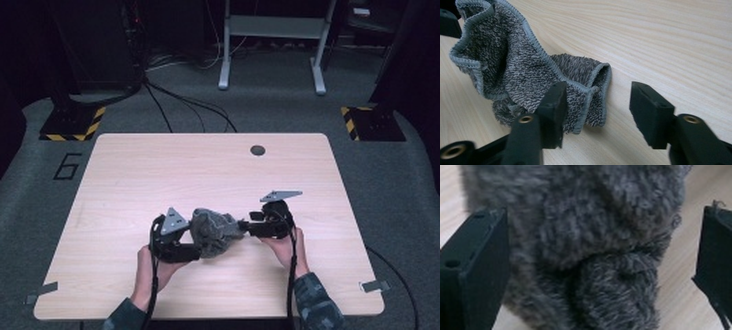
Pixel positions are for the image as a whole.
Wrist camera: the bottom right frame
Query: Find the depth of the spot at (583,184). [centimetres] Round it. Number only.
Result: 14
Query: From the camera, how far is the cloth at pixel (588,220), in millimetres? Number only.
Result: 146
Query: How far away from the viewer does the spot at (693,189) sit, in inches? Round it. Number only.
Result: 10
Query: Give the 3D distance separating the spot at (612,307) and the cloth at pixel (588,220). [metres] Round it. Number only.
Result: 0.04
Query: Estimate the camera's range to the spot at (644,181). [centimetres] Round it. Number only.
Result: 14
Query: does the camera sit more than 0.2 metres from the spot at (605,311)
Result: No.
